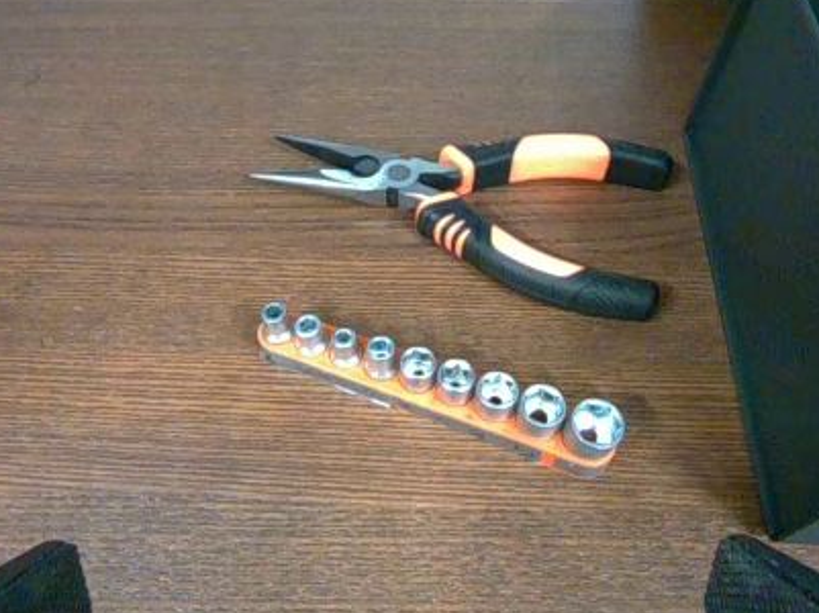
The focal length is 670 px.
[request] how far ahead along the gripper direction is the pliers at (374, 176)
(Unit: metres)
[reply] 0.194 m
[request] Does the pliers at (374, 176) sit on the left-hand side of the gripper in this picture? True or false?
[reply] true
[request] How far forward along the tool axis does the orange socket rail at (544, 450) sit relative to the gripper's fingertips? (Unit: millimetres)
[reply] 96 mm
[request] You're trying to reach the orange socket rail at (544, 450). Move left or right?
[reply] right
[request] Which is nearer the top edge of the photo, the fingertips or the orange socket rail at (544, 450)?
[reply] the orange socket rail at (544, 450)
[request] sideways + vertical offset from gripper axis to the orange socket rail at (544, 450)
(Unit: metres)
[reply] right 0.044 m; down 0.047 m
